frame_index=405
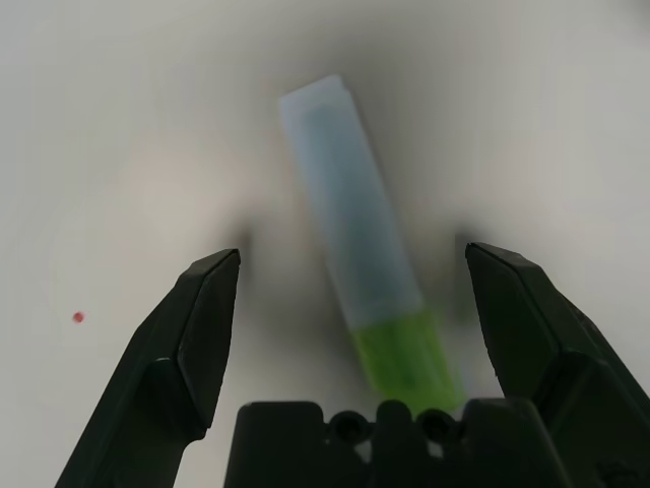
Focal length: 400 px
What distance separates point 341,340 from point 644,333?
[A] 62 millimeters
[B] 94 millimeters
B
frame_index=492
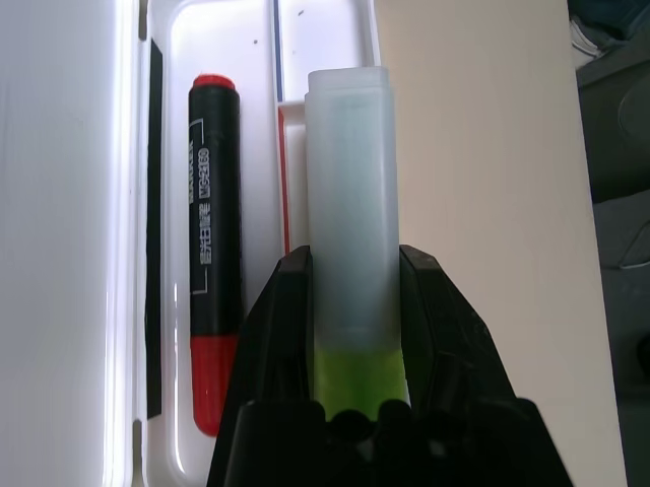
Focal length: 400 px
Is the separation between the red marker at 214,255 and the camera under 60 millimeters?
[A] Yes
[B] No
B
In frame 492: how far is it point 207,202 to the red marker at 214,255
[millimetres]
18 millimeters
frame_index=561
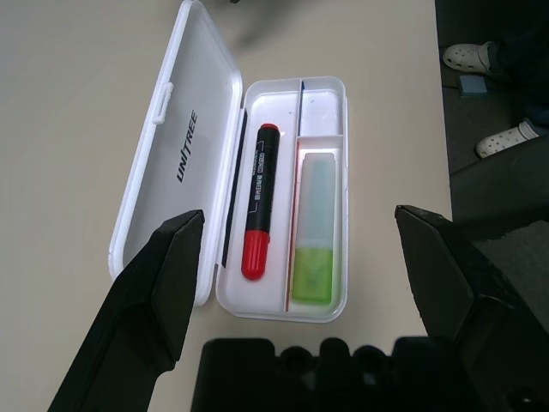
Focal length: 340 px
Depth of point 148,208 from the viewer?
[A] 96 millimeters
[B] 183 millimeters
B
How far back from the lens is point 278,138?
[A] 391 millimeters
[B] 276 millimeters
B
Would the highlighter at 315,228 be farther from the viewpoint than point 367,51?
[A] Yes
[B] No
B
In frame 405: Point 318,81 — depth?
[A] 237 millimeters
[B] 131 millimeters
B
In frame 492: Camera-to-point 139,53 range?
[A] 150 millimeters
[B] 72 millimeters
A
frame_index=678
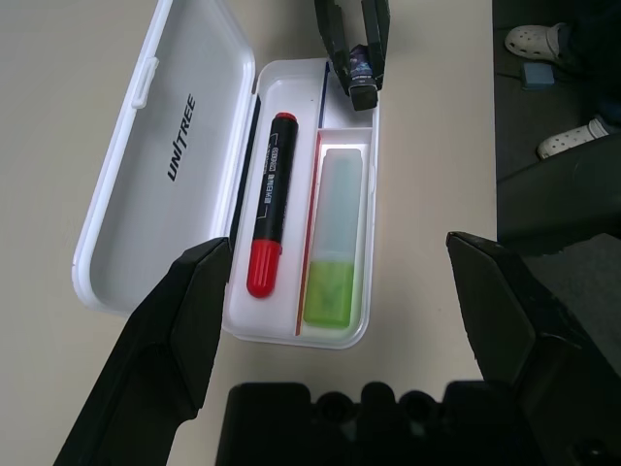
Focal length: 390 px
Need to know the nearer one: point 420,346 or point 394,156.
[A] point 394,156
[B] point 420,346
B
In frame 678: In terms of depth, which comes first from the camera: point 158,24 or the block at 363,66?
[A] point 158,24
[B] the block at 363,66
A
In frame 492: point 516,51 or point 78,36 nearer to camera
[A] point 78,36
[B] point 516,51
A
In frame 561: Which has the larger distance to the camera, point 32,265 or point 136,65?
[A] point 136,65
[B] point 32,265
A
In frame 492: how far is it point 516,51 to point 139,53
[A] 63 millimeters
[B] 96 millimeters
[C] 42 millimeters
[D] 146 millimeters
D
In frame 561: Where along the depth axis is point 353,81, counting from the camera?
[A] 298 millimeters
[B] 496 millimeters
A
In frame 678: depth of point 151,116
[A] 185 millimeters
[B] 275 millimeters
A
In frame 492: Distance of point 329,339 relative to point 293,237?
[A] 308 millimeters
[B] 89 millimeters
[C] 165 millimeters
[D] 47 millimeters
D
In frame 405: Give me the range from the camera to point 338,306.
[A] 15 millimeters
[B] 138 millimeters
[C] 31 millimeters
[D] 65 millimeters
B
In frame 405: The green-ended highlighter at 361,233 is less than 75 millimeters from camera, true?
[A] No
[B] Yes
A
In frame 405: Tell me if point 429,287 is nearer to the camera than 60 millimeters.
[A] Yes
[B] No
B
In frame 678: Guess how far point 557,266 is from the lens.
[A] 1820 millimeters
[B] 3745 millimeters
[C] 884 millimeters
C
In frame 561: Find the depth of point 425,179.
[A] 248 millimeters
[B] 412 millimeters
A
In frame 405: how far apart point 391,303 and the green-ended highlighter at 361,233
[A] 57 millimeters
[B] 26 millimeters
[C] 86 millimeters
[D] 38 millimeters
B
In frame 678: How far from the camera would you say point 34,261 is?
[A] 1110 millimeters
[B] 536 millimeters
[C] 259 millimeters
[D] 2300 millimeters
C
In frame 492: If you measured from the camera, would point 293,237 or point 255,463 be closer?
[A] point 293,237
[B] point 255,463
B
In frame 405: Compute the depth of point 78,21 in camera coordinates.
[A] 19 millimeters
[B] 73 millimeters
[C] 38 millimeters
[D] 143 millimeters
D
